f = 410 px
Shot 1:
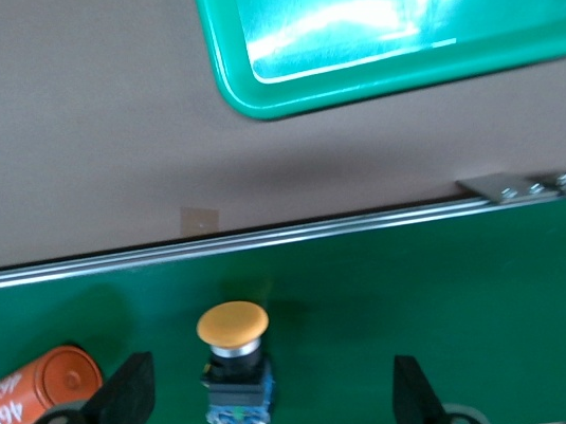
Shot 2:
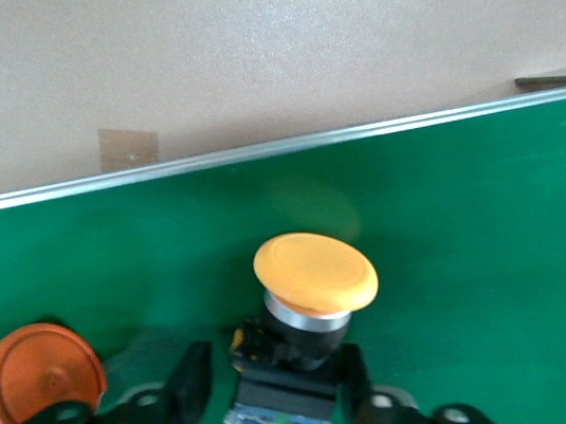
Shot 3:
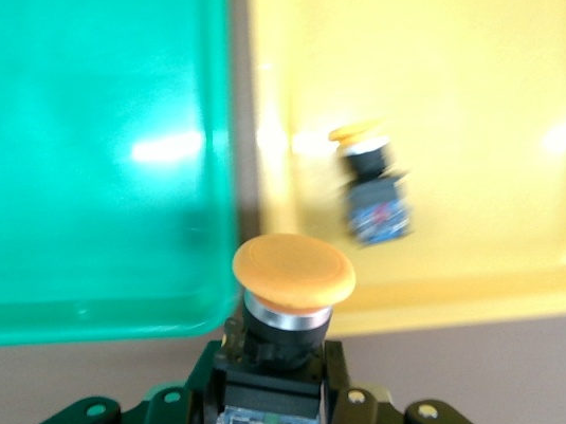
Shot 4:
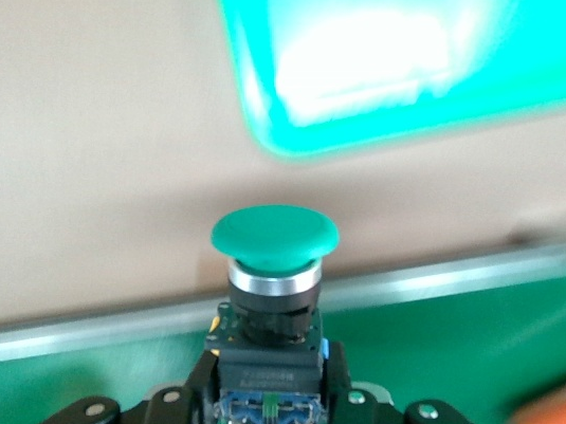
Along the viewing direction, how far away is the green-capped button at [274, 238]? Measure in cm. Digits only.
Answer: 13.0
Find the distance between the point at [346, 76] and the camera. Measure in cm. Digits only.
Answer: 24.0
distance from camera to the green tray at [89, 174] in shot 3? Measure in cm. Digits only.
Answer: 27.4
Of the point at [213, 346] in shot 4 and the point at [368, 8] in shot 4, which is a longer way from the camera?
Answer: point at [368, 8] in shot 4
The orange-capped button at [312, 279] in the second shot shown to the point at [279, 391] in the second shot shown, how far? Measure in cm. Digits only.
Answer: 4.0
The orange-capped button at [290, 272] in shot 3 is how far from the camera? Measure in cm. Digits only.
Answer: 12.9
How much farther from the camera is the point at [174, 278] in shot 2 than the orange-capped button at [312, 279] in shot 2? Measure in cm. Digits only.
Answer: 2.8
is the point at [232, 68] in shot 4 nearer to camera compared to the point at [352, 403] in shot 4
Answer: No
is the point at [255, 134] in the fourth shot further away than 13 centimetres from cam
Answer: Yes
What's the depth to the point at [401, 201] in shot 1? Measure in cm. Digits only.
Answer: 29.1
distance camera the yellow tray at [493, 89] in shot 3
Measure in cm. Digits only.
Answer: 28.4
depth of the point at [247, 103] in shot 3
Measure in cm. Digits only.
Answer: 27.4
